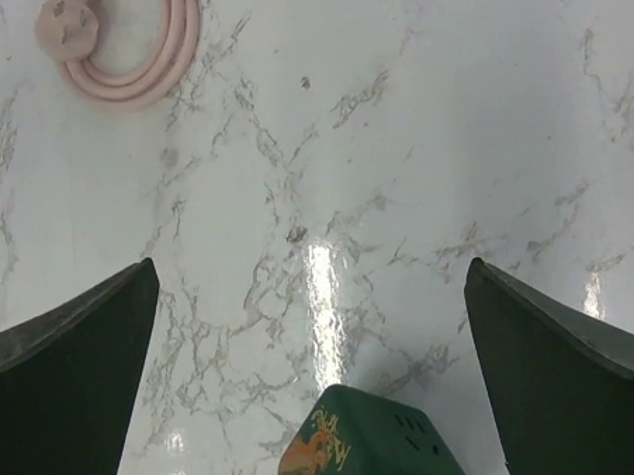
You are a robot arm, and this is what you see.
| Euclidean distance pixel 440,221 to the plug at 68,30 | 24.7cm |
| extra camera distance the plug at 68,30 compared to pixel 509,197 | 6.1cm |
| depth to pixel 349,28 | 28.8cm |
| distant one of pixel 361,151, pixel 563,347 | pixel 361,151 |
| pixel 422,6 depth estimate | 27.3cm |
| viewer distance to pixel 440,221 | 27.4cm |
